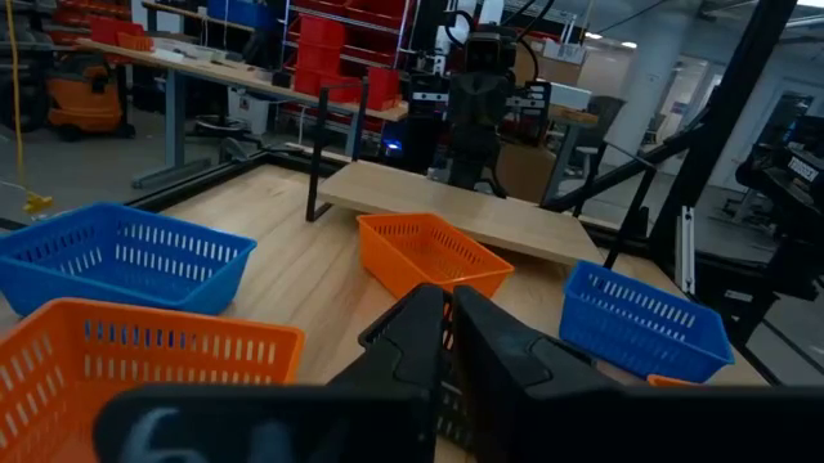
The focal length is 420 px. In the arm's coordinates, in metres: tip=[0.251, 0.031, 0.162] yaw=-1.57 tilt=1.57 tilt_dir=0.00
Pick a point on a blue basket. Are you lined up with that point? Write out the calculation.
Blue basket: at (650, 332)
Where the gripper would land if it went straight down: below the picture
Offset right in the picture ≈ 0.240 m
Offset up in the picture ≈ 0.239 m
Picture right, in the arm's axes = (cos(yaw), sin(yaw)) = (cos(-1.57), sin(-1.57)) = (0.001, -1.000)
Picture up, in the arm's axes = (-sin(yaw), cos(yaw)) = (1.000, 0.001)
Move = offset right * picture right + offset up * picture up = 0.240 * (0.001, -1.000) + 0.239 * (1.000, 0.001) = (0.239, -0.240) m
New position = tip + move = (0.251, 0.031) + (0.239, -0.240) = (0.490, -0.209) m
Length of the move = sqrt(0.239^2 + (-0.240)^2) = 0.339 m
Lined up (within 0.02 m)? 0.339 >= 0.02, so no
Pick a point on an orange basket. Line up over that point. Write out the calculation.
Orange basket: at (428, 251)
Where the gripper would land if it went straight down: below the picture
Offset right in the picture ≈ 0.036 m
Offset up in the picture ≈ 0.406 m
Picture right, in the arm's axes = (cos(yaw), sin(yaw)) = (cos(-1.57), sin(-1.57)) = (0.001, -1.000)
Picture up, in the arm's axes = (-sin(yaw), cos(yaw)) = (1.000, 0.001)
Move = offset right * picture right + offset up * picture up = 0.036 * (0.001, -1.000) + 0.406 * (1.000, 0.001) = (0.406, -0.036) m
New position = tip + move = (0.251, 0.031) + (0.406, -0.036) = (0.657, -0.005) m
Length of the move = sqrt(0.406^2 + (-0.036)^2) = 0.408 m
Lined up before the move (within 0.02 m)? 0.408 >= 0.02, so no
